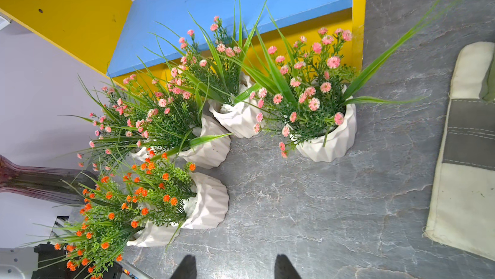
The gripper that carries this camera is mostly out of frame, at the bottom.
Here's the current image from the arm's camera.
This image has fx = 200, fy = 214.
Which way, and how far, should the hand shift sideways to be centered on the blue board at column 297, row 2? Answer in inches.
2.8 in to the right
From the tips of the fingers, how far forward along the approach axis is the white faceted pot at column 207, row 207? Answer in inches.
approx. 7.2 in
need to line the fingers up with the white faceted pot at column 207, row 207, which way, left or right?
left
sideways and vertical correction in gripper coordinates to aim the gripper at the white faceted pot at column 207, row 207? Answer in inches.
1.7 in to the left and 4.7 in down
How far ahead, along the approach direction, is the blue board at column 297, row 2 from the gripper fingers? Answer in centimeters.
approx. 21.3 cm
